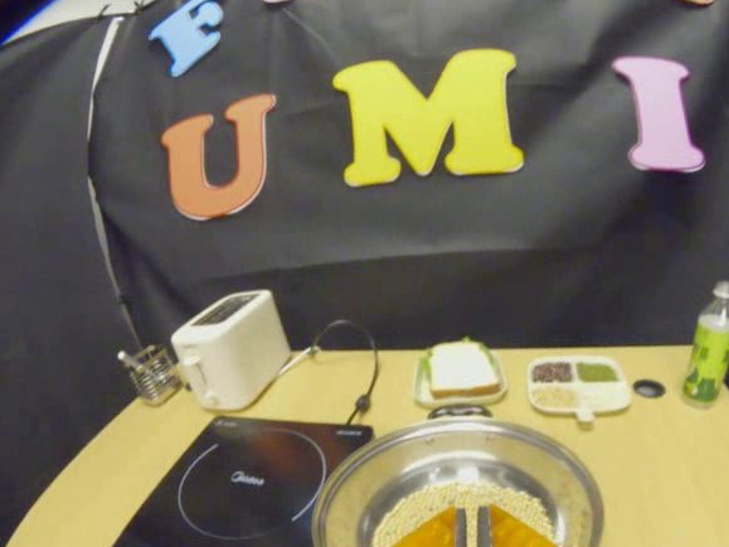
### Give me the difference in range between point (168,173) and point (644,489), the first being farther.
56.8 cm

### Give me the difference in range between point (270,175) and point (280,436), the first being farther.
36.7 cm

### Give me the difference in range between point (330,286) and point (431,536), the first being farther.
79.2 cm

### Tell me the distance from the camera to point (384,318).
88.9 cm

### What's the straight distance from point (270,175) over to point (168,173)?
27.8 cm

